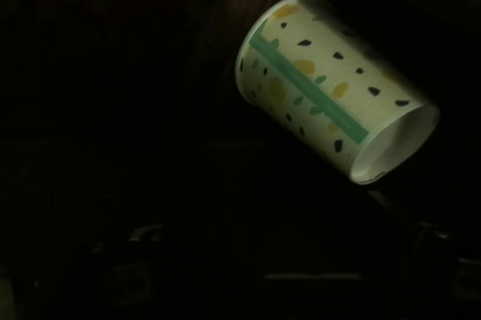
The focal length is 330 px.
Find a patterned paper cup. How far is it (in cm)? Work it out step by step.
Position in the image: (313, 74)
Opposite edges: (298, 137), (368, 45)
Size in the image = √((368 - 298)² + (137 - 45)²) = 116 px
Real size ≈ 6.6 cm
Distance from the camera = focal length · real size / size in the image = 330 · 6.6 / 116 = 18.8 cm
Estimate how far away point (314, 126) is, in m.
0.192
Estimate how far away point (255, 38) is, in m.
0.212
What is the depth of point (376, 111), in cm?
17.1
